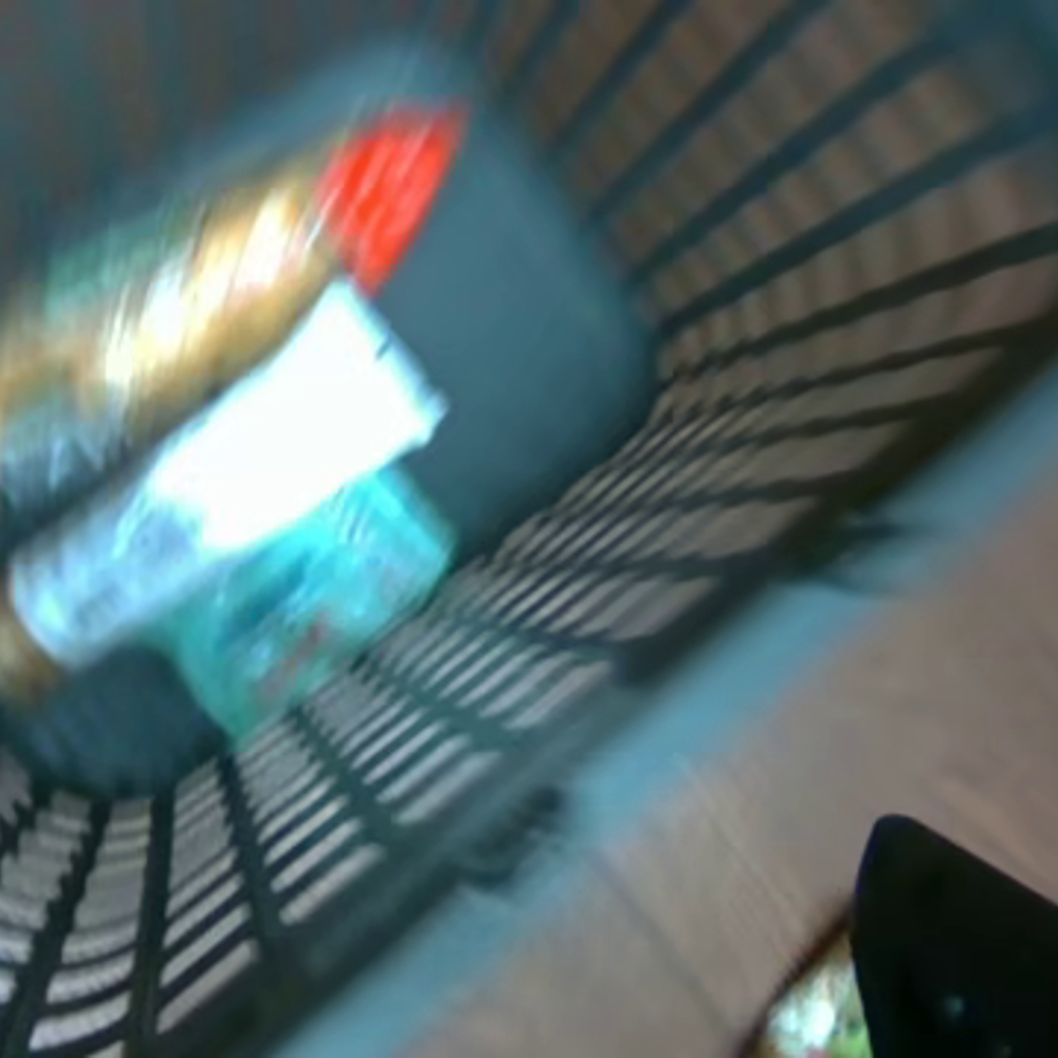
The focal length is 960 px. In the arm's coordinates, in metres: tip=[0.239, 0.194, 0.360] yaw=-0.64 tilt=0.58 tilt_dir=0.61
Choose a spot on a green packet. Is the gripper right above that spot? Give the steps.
Green packet: at (268, 630)
Where the gripper would land: (239, 674)
Offset right in the picture ≈ 0.012 m
Offset up in the picture ≈ 0.019 m
Picture right, in the arm's axes = (cos(yaw), sin(yaw)) = (cos(-0.64), sin(-0.64)) = (0.802, -0.597)
Picture up, in the arm's axes = (-sin(yaw), cos(yaw)) = (0.597, 0.802)
Move = offset right × picture right + offset up × picture up = 0.012 × (0.802, -0.597) + 0.019 × (0.597, 0.802) = (0.021, 0.008) m
Target = tip + move = (0.239, 0.194) + (0.021, 0.008) = (0.260, 0.202) m
Length of the move = √(0.021² + 0.008²) = 0.022 m
Lined up (within 0.02 m)? 0.022 ≥ 0.02, so no
